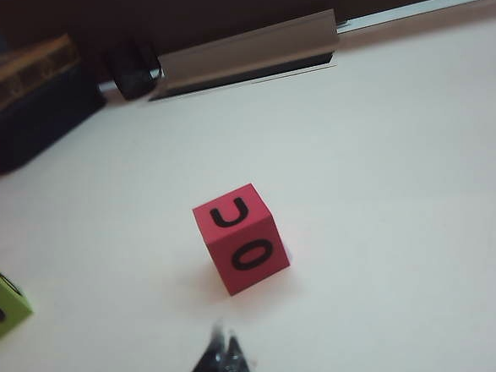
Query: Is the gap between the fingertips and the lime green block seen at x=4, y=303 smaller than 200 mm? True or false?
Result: False.
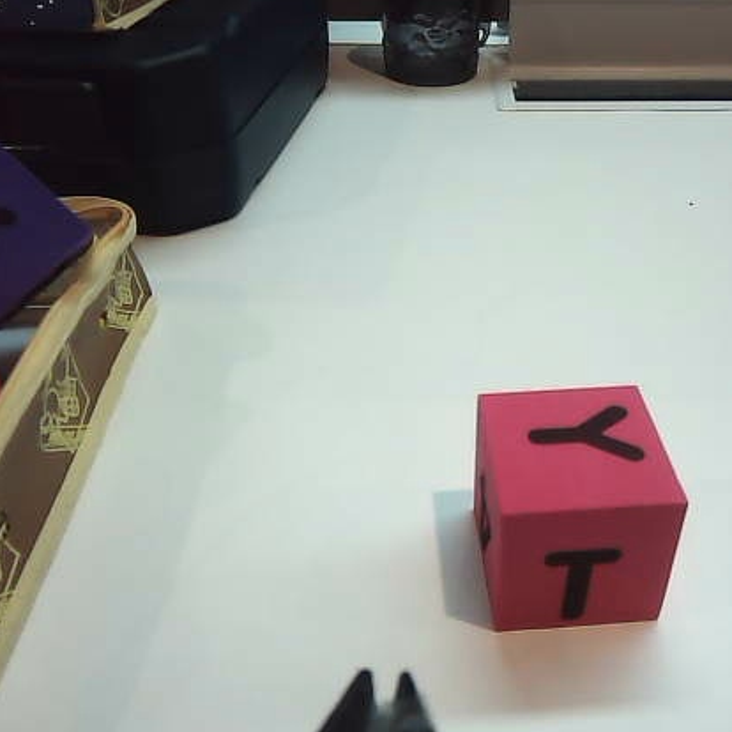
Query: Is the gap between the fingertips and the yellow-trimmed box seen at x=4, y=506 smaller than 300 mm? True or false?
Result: True.
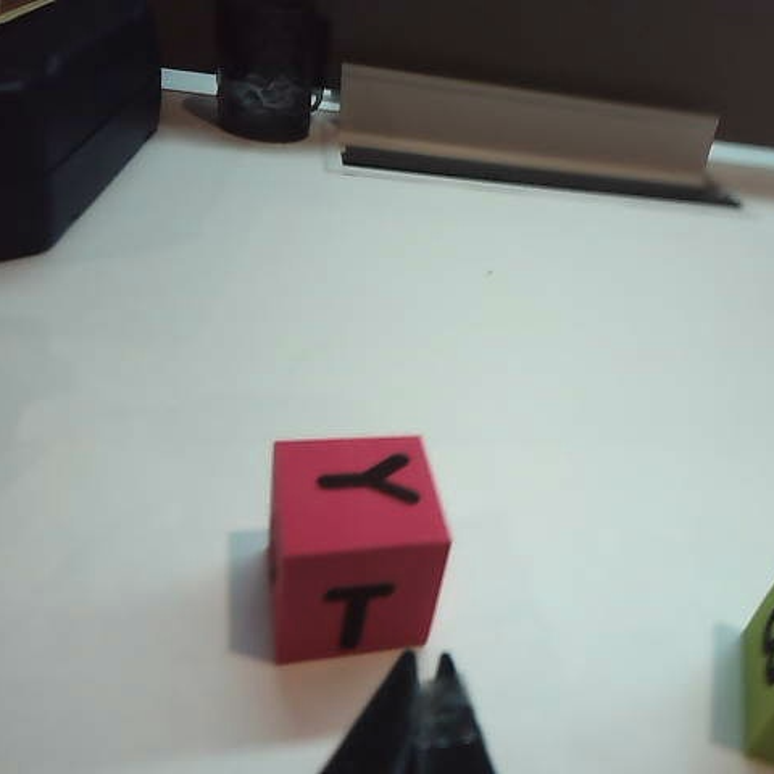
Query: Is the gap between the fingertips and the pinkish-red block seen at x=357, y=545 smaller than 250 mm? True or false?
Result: True.
